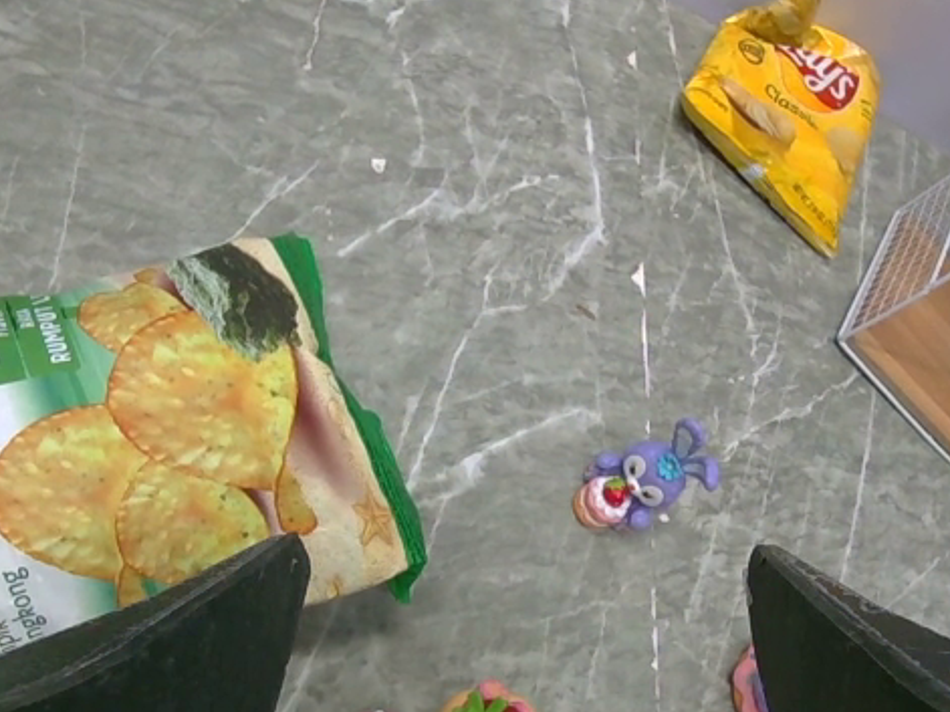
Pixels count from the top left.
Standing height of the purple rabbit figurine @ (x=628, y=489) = 7.8 cm
